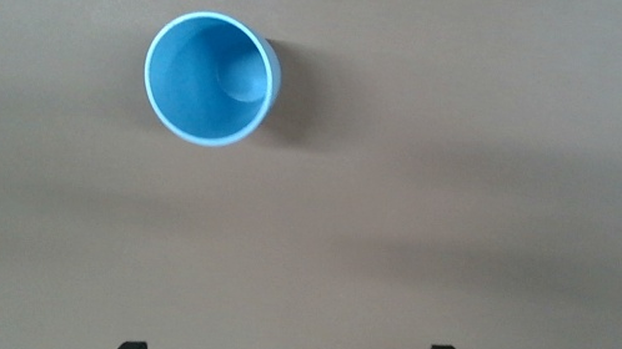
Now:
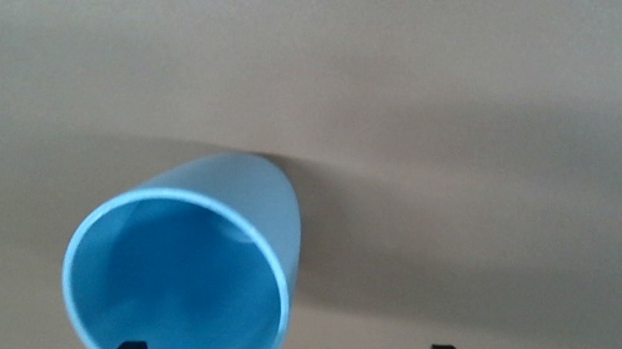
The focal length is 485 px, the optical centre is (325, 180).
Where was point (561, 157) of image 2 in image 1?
[446, 30]
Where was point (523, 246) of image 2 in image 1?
[428, 93]
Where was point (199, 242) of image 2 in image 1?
[214, 96]
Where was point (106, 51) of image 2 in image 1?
out of view
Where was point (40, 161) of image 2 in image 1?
[104, 54]
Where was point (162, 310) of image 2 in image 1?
[195, 119]
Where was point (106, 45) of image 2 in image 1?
out of view
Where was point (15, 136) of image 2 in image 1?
[88, 37]
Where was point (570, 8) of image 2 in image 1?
out of view
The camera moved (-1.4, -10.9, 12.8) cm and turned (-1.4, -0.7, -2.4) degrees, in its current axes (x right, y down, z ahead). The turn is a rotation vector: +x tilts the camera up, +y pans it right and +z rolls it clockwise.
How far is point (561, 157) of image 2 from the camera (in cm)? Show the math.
In image 1: (446, 30)
Lens distortion: small
Without the rotation = (446, 30) rotated by (1.4, 0.7, 2.4) degrees = (460, 22)
Parallax in y = 22 - 157 = -135 px
Pixels from centre = 22 - 180 = -158 px
Depth = (focal length × move down - pixels from centre × move ahead) / parallax = (485 × (-10.9) - (-158) × 12.8) / (-135) = (-5286.5 - (-2022.4)) / (-135) = -3264.1 / (-135) = 24.2 cm
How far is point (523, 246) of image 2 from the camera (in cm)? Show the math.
In image 1: (428, 93)
Lens distortion: small
Without the rotation = (428, 93) rotated by (1.4, 0.7, 2.4) degrees = (439, 85)
Parallax in y = 85 - 246 = -161 px
Pixels from centre = 85 - 180 = -95 px
Depth = (focal length × move down - pixels from centre × move ahead) / parallax = (485 × (-10.9) - (-95) × 12.8) / (-161) = (-5286.5 - (-1216)) / (-161) = -4070.5 / (-161) = 25.3 cm
